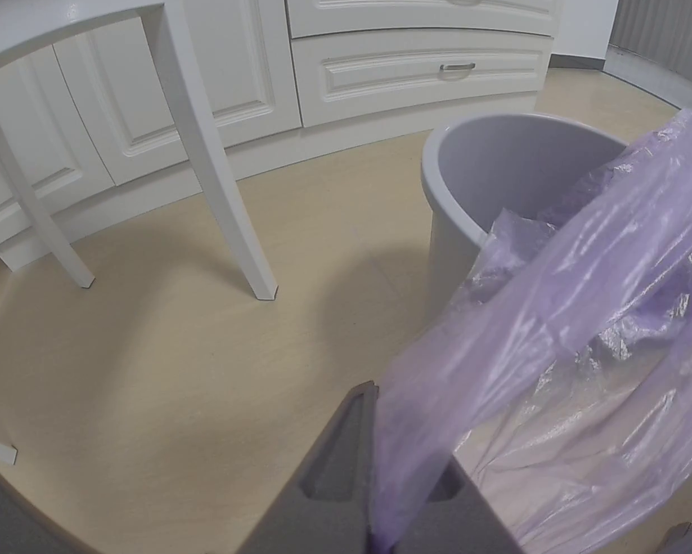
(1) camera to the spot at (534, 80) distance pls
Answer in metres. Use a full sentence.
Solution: The spot at (534, 80) is at a depth of 0.660 m.
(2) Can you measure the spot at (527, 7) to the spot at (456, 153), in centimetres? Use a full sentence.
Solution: The straight-line distance between the spot at (527, 7) and the spot at (456, 153) is 74.5 cm.
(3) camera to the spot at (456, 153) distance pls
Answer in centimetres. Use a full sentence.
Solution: From where the picture was taken, the spot at (456, 153) is about 20.5 cm away.
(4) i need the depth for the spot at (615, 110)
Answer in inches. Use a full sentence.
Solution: In this image, the depth of the spot at (615, 110) is roughly 32.3 in.
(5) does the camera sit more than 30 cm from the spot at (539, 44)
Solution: Yes.
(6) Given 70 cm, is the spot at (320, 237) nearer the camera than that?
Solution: Yes.
